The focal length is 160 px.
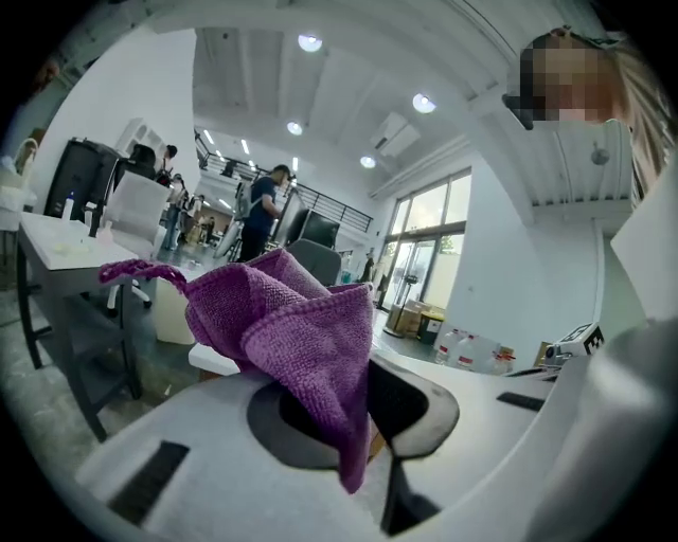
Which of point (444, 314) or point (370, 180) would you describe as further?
point (370, 180)

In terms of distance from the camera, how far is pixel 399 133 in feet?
11.880

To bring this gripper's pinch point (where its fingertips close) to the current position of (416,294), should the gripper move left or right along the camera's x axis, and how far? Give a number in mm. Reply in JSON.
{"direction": "right", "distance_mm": 1801}

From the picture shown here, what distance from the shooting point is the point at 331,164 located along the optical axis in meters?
5.677

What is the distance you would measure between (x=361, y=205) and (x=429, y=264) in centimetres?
391.5

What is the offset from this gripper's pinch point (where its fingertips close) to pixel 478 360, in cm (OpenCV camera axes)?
(152.1, 99.9, 124.3)

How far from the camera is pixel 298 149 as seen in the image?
5.253m

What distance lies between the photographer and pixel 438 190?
4061 mm

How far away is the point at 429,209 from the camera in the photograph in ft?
13.797

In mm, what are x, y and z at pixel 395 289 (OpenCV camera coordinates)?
(1497, 604, 4562)

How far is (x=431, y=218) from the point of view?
4.049 m

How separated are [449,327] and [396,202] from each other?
4.961 meters

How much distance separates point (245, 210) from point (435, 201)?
15.486 ft

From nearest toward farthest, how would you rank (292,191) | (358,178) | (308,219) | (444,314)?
(292,191), (308,219), (444,314), (358,178)

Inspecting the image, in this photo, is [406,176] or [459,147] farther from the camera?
[406,176]

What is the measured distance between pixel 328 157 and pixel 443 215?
482.3 cm

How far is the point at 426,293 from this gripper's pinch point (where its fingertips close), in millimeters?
4014

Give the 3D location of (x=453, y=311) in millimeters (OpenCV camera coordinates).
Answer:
(1940, 762, 2465)

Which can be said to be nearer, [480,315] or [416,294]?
[480,315]

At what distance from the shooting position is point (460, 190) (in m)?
3.321

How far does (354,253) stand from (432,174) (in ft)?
13.384

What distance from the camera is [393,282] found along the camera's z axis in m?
4.756

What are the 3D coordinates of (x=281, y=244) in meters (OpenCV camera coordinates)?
(-0.525, -0.208, 1.245)

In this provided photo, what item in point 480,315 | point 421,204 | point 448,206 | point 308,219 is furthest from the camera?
point 421,204

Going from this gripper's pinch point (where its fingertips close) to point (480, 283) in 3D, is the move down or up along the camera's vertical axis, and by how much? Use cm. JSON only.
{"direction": "down", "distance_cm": 17.9}

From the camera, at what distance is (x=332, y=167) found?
18.784 feet

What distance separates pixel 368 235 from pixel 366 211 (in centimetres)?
104.2
